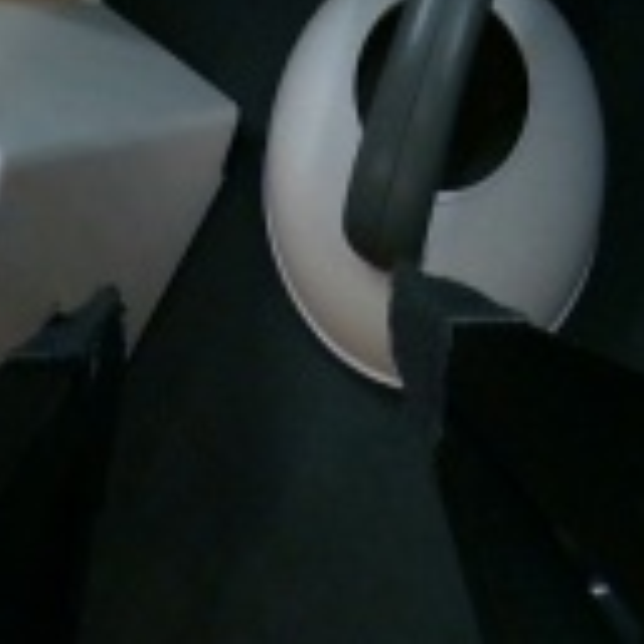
**distance camera the white knife block seen at x=22, y=123
(A) 20 cm (B) 12 cm**
(A) 20 cm

**In three-dimensional space, how far apart are the spot at pixel x=405, y=500 and the white knife block seen at x=22, y=123?
(A) 17 cm (B) 10 cm**
(A) 17 cm

**Where along the depth axis is the spot at pixel x=304, y=188, counting from the camera?
(A) 26 cm (B) 18 cm**
(A) 26 cm

